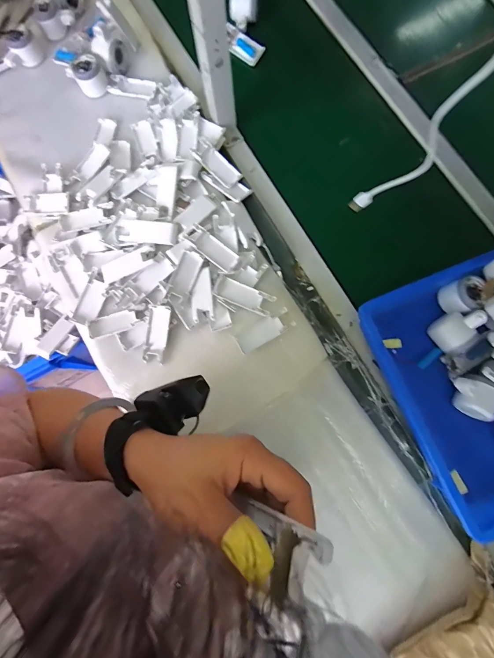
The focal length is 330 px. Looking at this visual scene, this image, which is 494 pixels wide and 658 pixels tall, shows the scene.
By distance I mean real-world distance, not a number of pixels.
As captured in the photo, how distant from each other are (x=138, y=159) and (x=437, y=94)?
2.208 feet

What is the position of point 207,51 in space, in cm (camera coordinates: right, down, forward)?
(-6.2, -43.9, 52.3)

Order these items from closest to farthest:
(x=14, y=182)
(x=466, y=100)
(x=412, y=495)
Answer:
(x=412, y=495) → (x=14, y=182) → (x=466, y=100)

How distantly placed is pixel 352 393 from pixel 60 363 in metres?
0.570

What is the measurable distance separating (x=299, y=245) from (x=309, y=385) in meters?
0.274

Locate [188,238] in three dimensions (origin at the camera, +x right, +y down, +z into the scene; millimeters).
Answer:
(-105, -162, 592)

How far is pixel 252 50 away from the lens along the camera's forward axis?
2.318ft

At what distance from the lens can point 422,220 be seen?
788 mm

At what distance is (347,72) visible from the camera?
689mm

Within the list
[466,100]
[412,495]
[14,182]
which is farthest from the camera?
[466,100]

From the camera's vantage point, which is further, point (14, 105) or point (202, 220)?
point (14, 105)

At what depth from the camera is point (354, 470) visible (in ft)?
1.759

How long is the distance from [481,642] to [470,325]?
417 millimetres

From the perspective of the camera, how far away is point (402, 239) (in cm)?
82.3

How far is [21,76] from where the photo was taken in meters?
0.704

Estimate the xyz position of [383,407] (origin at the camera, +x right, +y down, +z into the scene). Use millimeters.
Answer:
(229, 132, 558)

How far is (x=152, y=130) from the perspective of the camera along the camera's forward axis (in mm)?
672

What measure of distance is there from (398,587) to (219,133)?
2.647 feet

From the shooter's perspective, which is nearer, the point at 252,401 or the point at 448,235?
the point at 252,401

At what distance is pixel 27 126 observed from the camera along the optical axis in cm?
69.0

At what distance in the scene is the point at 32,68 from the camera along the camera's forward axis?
0.713 meters

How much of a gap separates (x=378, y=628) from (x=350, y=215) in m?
0.816

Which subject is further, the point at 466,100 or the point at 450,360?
the point at 466,100
